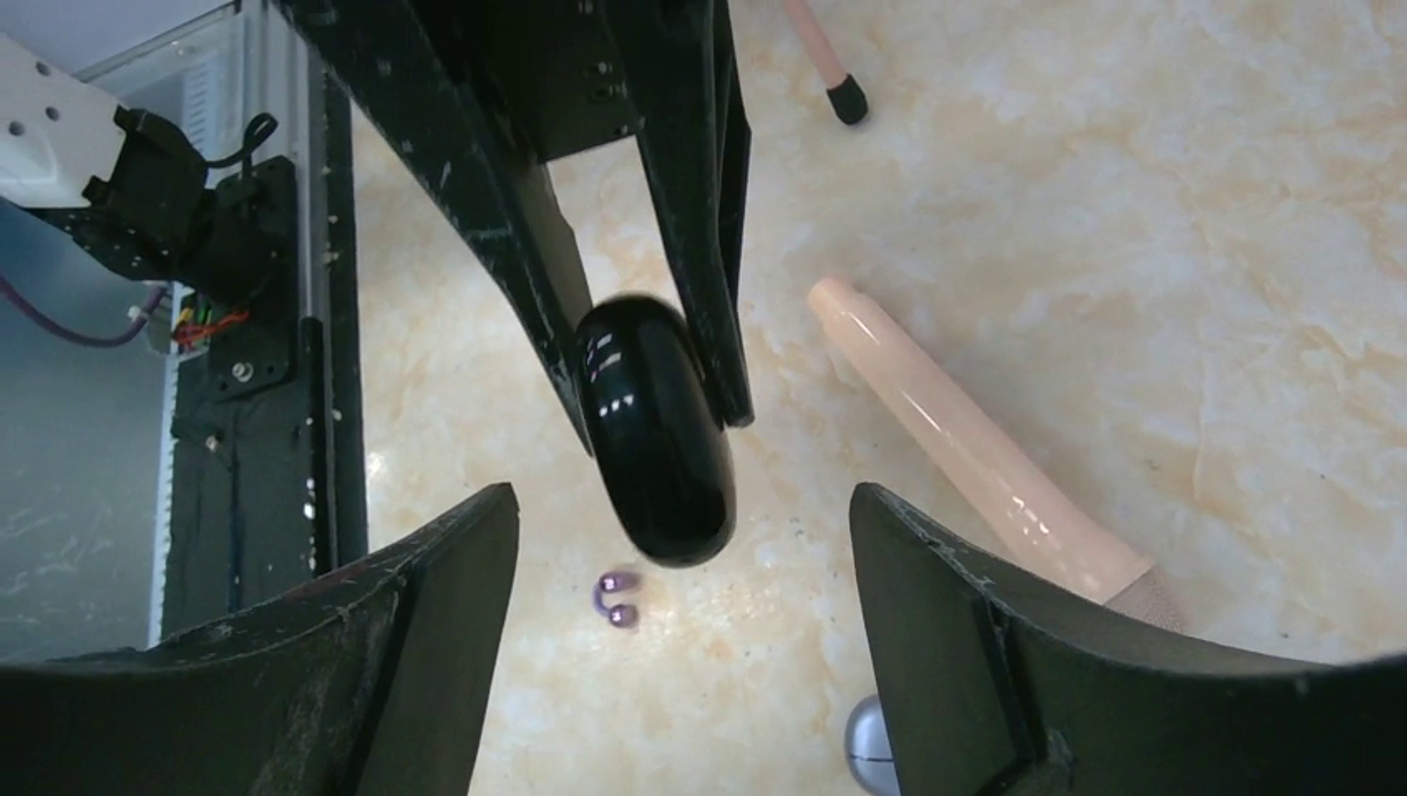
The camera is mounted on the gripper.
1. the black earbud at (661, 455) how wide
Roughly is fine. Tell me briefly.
Probably around 2 centimetres.
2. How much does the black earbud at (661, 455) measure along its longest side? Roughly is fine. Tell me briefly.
Estimated 5 centimetres.
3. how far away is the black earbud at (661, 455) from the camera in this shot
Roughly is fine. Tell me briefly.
It's 13 centimetres away.
